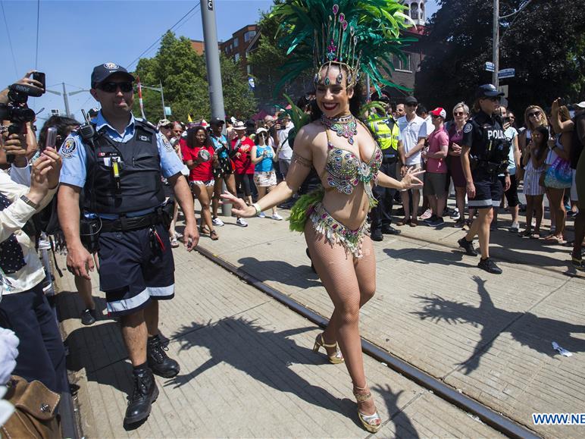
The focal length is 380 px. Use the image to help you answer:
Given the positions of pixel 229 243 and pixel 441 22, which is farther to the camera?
pixel 441 22

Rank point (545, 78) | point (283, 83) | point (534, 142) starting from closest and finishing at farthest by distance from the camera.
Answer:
point (283, 83) < point (534, 142) < point (545, 78)

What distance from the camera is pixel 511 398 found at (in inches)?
96.6

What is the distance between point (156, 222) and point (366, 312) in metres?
2.11

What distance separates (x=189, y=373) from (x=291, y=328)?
974mm

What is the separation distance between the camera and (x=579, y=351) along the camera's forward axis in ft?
9.35

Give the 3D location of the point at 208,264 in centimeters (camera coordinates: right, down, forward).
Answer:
(-121, 65, 557)

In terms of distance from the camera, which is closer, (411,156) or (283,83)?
(283,83)

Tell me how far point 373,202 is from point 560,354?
1.90m

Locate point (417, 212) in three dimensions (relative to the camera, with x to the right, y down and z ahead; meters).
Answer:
(2.54, -0.14, 7.57)

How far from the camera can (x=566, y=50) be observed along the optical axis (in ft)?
62.6

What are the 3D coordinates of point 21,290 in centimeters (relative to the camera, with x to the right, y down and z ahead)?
(-162, 42, 237)

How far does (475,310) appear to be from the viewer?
3.56 m

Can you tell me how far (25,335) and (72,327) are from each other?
1.90 m

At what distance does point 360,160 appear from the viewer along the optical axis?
98.5 inches

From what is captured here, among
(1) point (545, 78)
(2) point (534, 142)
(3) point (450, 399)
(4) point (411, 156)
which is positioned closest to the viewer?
(3) point (450, 399)

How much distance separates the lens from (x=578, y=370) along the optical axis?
265 centimetres

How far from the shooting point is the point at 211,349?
3353mm

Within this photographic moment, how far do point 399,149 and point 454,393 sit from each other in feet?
15.6

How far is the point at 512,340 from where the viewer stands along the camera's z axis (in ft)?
10.0

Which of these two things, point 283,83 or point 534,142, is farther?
point 534,142

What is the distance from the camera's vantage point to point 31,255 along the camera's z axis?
253 centimetres

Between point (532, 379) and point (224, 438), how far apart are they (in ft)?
7.00
